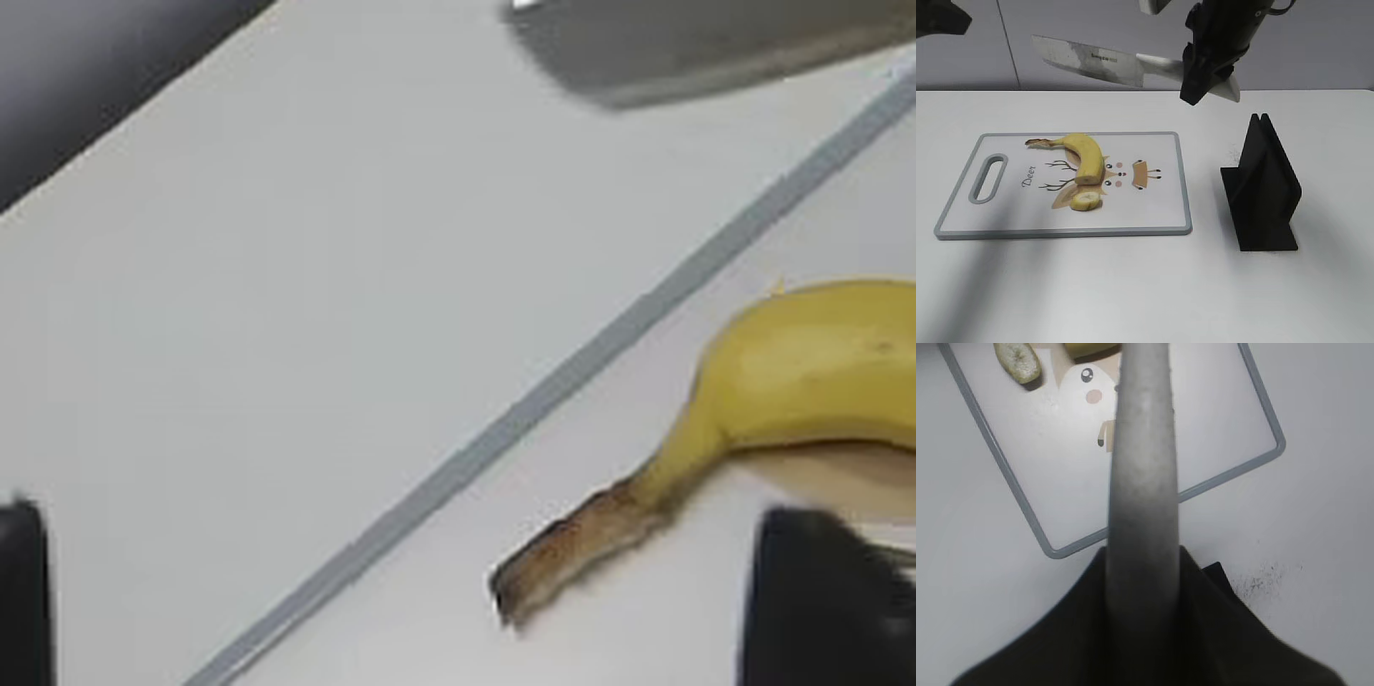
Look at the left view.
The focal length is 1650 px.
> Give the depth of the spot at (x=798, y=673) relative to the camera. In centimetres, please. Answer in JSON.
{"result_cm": 11.0}
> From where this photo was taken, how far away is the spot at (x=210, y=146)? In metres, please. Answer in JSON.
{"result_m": 0.478}
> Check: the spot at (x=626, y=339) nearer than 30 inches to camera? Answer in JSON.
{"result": true}
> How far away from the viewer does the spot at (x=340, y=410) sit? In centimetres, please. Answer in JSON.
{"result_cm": 43.6}
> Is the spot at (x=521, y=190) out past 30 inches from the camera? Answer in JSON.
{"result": false}
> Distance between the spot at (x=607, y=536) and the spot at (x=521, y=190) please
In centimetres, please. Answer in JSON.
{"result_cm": 10.5}
